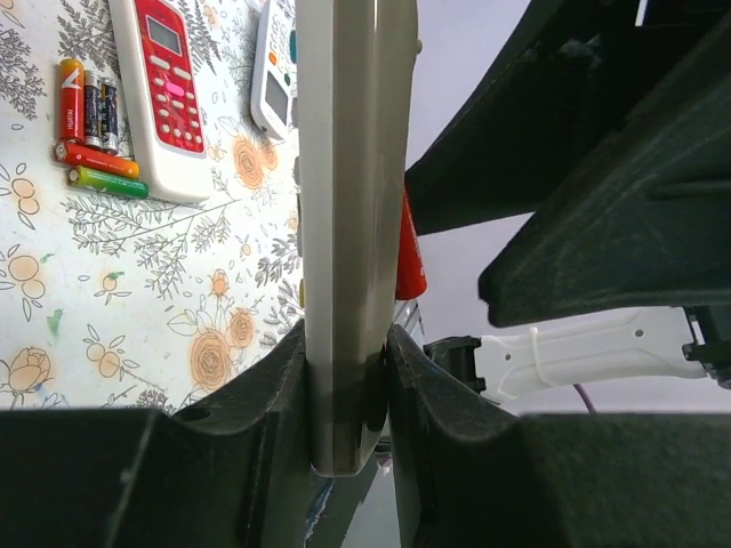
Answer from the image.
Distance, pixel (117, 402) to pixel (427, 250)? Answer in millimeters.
626 millimeters or so.

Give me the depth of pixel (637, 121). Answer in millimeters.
Roughly 79 millimeters from the viewpoint.

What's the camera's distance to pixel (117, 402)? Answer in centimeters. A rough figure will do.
23 centimeters.

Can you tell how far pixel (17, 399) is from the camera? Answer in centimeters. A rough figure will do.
18 centimeters or so.

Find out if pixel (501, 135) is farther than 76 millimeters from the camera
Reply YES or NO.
YES

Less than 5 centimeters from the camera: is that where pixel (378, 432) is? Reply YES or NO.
NO

